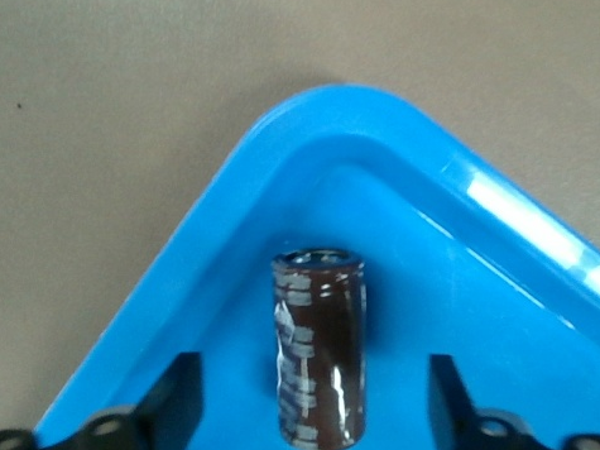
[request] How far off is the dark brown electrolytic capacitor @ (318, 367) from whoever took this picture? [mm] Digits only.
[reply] 158
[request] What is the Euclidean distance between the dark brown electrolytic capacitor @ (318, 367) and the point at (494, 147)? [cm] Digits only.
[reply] 10
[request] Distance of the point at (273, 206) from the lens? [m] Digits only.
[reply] 0.16
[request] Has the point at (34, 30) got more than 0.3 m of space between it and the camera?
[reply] No.
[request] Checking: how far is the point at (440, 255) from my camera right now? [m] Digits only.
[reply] 0.17
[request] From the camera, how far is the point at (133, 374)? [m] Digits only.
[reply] 0.16
